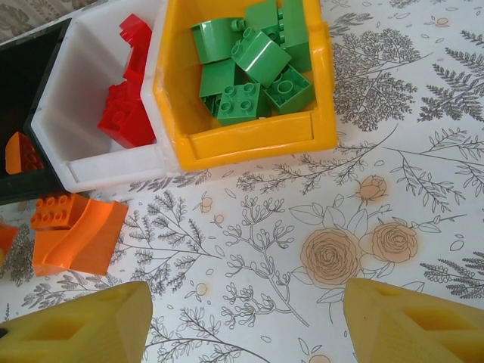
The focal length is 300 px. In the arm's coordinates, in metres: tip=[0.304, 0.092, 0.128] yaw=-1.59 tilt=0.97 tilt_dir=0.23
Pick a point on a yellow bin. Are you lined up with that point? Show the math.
Yellow bin: at (257, 144)
Where the gripper would land, going straight down: (309, 314)
Error right in the image: about -0.017 m
Error up in the image: about 0.112 m
Image right, in the arm's axes = (cos(yaw), sin(yaw)) = (cos(-1.59), sin(-1.59)) = (-0.019, -1.000)
Image up, in the arm's axes = (-sin(yaw), cos(yaw)) = (1.000, -0.019)
Move = error right * image right + error up * image up = -0.017 * (-0.019, -1.000) + 0.112 * (1.000, -0.019) = (0.112, 0.015) m
Target = tip + move = (0.304, 0.092) + (0.112, 0.015) = (0.416, 0.107) m
Length of the move = sqrt(0.112^2 + 0.015^2) = 0.113 m
Lined up (within 0.02 m)? 0.113 >= 0.02, so no
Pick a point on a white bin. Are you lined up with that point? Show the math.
White bin: at (83, 98)
Where the gripper would land, going straight down: (309, 314)
Error right in the image: about -0.189 m
Error up in the image: about 0.199 m
Image right, in the arm's axes = (cos(yaw), sin(yaw)) = (cos(-1.59), sin(-1.59)) = (-0.019, -1.000)
Image up, in the arm's axes = (-sin(yaw), cos(yaw)) = (1.000, -0.019)
Move = error right * image right + error up * image up = -0.189 * (-0.019, -1.000) + 0.199 * (1.000, -0.019) = (0.203, 0.185) m
Target = tip + move = (0.304, 0.092) + (0.203, 0.185) = (0.507, 0.277) m
Length of the move = sqrt(0.203^2 + 0.185^2) = 0.275 m
Lined up (within 0.02 m)? 0.275 >= 0.02, so no
